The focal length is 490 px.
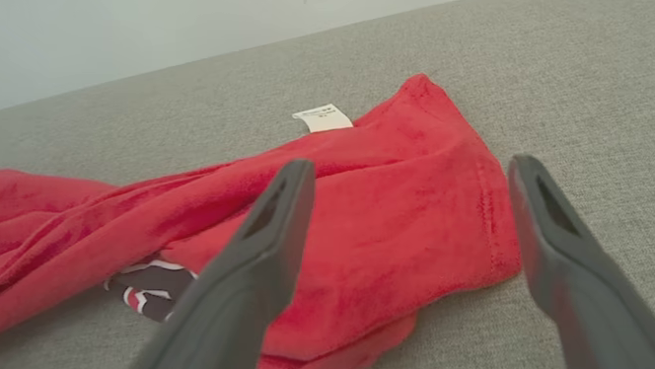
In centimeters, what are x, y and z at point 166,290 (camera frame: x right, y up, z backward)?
(-6.4, -4.3, -21.6)

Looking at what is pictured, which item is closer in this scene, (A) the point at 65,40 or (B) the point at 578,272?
(B) the point at 578,272

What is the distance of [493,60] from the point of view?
1.020 ft

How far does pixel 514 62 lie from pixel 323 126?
13.4cm

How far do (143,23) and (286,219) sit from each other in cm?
70.1

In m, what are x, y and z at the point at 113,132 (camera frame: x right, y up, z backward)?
(-0.156, 0.040, -0.398)

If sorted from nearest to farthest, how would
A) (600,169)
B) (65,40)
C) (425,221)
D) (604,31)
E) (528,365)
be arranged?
(528,365)
(425,221)
(600,169)
(604,31)
(65,40)

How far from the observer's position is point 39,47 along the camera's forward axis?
0.758m

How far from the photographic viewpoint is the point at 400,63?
34.9 centimetres

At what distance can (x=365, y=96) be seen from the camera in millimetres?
322

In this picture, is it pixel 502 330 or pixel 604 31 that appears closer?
pixel 502 330

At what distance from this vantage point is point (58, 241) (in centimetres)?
22.7

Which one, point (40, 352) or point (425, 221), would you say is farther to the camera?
point (40, 352)

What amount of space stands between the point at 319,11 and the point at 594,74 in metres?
0.468

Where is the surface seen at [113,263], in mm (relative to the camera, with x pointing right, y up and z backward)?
(-87, -32, -223)

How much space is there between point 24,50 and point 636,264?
834 millimetres

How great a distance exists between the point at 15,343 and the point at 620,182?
0.289m

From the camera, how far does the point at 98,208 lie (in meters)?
0.230

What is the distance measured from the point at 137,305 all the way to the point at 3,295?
54 millimetres

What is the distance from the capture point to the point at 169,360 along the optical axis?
0.232 ft

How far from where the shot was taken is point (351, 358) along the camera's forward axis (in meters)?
0.170

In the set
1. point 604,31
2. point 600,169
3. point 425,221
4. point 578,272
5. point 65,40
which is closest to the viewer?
point 578,272

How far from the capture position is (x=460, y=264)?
0.561 feet
